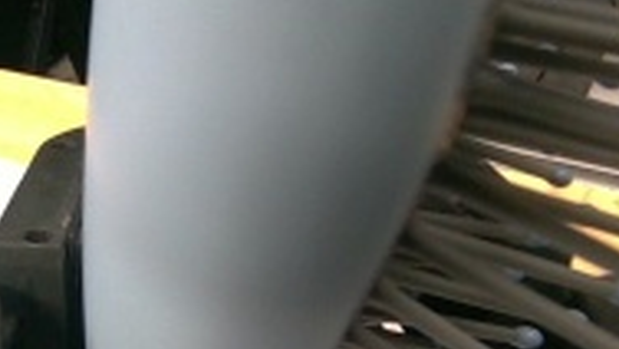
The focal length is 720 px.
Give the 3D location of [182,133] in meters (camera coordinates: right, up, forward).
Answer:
(-0.010, 0.003, 0.053)

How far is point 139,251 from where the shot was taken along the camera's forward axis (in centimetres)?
6.0

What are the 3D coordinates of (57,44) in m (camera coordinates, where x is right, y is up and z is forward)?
(-0.520, 0.270, 1.417)

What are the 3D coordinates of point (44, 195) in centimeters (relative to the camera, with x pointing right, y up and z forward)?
(-3.3, -0.3, 8.4)

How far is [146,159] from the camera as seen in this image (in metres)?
0.056

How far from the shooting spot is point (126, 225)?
6.0 cm

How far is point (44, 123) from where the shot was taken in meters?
0.494

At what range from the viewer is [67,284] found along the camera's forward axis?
0.076m

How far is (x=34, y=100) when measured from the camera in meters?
0.516

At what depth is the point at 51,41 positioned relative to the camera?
1.405m

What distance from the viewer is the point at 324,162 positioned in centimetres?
5.3

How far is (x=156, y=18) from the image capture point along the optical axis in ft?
0.166
